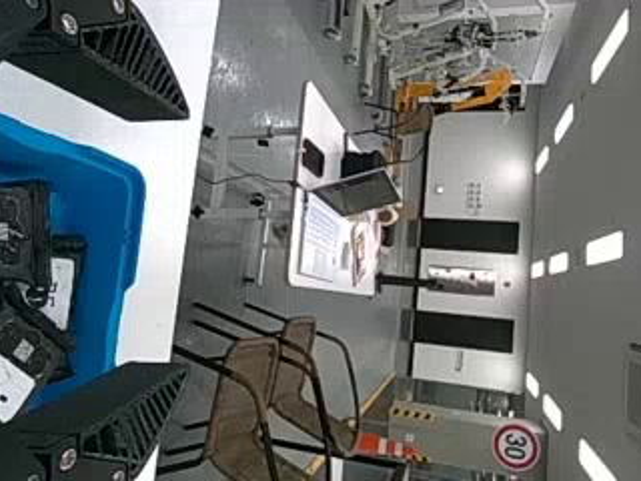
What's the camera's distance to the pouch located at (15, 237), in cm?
From where the picture was taken, the pouch located at (15, 237) is about 37 centimeters away.

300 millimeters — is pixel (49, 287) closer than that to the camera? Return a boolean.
false

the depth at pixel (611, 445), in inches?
The z-distance from the camera to pixel (611, 445) is 157 inches.

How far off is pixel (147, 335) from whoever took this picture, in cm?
In camera coordinates, pixel (147, 335) has a depth of 59 centimeters.

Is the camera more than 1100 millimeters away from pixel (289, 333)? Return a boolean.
true

